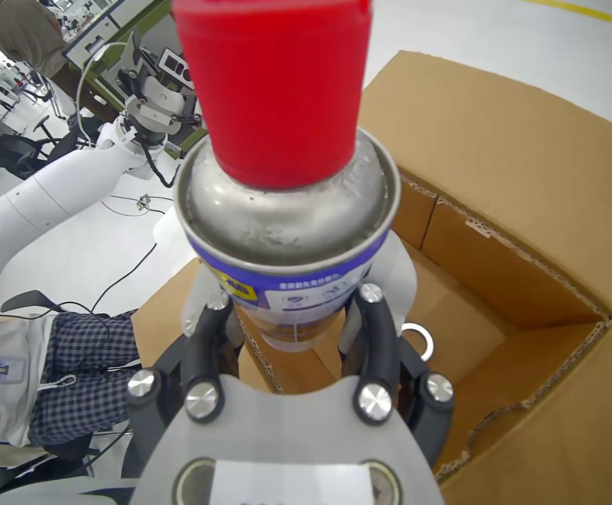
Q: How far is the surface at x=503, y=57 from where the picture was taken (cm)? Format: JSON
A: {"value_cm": 112.1}
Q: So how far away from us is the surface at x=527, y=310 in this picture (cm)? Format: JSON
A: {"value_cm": 20.8}
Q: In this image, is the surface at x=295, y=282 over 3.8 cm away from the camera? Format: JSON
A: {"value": true}
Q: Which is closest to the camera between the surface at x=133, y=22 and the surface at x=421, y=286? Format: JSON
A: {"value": "surface at x=421, y=286"}
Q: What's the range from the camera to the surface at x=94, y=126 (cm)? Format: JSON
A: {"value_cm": 209.9}
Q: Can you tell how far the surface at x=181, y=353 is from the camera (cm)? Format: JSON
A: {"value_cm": 7.7}
